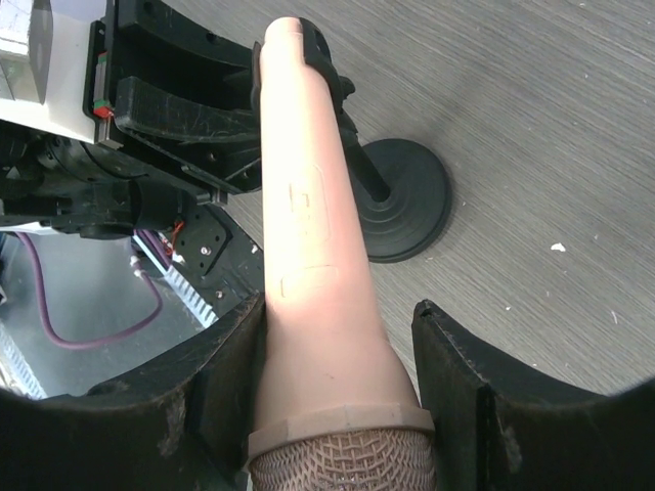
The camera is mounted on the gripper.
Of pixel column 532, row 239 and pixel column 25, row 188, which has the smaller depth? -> pixel column 25, row 188
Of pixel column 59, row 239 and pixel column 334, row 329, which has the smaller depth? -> pixel column 334, row 329
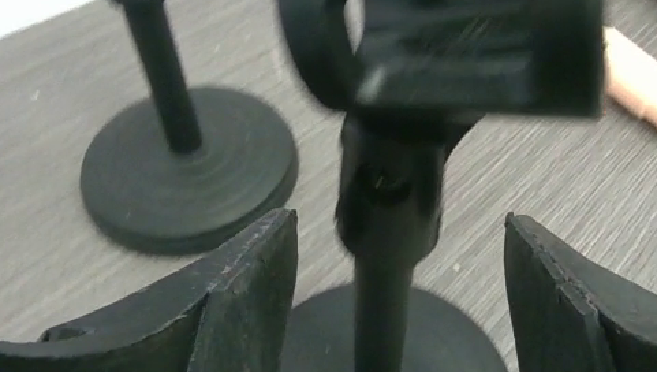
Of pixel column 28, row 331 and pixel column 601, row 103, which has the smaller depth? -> pixel column 601, row 103
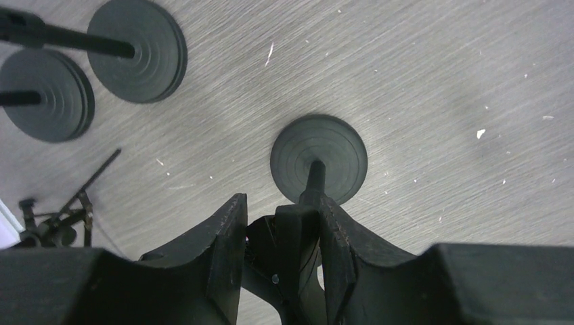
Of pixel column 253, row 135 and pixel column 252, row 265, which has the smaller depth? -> pixel column 252, row 265
